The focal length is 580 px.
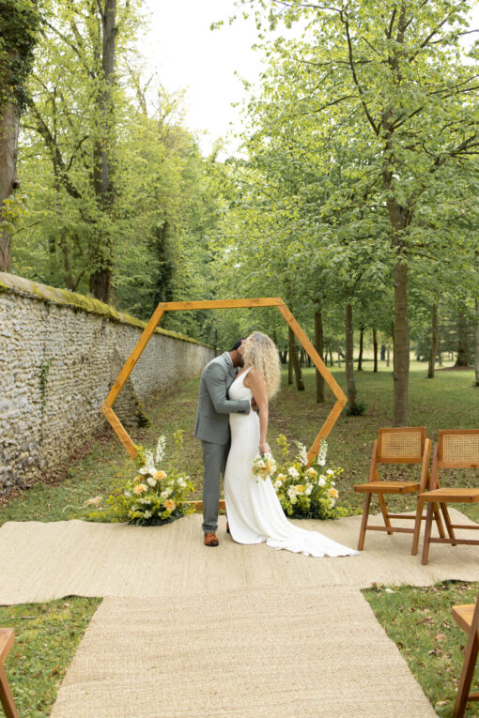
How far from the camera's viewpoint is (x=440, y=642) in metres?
3.43

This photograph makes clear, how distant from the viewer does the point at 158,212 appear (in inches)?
830

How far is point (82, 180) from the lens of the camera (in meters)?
17.5

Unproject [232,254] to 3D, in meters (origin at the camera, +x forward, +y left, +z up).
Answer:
(13.11, 0.16, 2.35)

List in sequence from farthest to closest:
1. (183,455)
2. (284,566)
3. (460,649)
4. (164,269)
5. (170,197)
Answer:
(164,269) > (170,197) > (183,455) > (284,566) > (460,649)

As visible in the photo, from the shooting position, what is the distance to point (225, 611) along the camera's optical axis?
153 inches

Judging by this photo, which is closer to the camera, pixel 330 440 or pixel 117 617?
pixel 117 617

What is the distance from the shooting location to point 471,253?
8805 mm

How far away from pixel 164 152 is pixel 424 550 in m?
20.5

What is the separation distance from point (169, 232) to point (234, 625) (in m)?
23.7

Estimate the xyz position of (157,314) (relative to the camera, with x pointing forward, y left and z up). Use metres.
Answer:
(6.59, 0.93, 0.50)

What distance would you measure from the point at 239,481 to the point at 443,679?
2691 millimetres

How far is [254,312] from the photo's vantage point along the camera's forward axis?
20.9 metres

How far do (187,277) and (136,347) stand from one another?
67.3 ft

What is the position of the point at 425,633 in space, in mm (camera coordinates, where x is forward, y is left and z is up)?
(3527, -1130, -1667)

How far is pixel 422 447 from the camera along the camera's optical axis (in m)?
5.53

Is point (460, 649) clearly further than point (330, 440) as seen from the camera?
No

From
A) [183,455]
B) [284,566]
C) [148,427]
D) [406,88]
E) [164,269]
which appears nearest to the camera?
[284,566]

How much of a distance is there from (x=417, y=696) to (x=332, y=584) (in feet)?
4.79

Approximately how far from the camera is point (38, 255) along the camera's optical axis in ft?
65.8

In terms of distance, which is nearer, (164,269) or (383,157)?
(383,157)

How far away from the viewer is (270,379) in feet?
17.7

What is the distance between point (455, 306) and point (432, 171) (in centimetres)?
965
